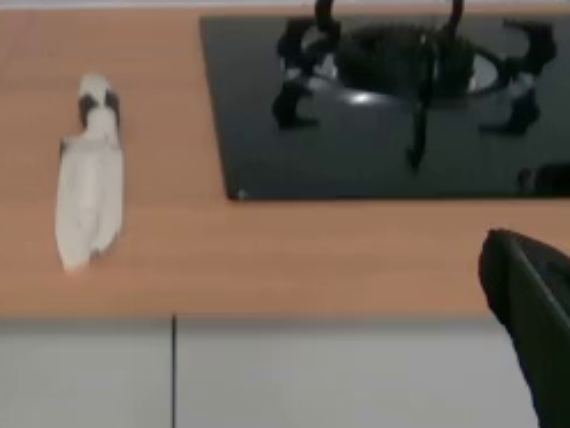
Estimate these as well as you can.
Seen from the camera, the point at (125,364) lies at a depth of 0.415 metres.
Going straight from the point at (164,413) to the point at (1,344) covers 0.112 metres.
The distance from the point at (125,364) to the point at (306,424) is 0.127 metres.
The estimated distance from the point at (249,228) to the point at (237,235) is 0.011 metres.
In camera coordinates, the point at (164,413) has a depth of 0.448 metres.
The point at (249,228) is at a depth of 0.441 metres.
The point at (237,235) has a depth from the camera of 0.433 metres.
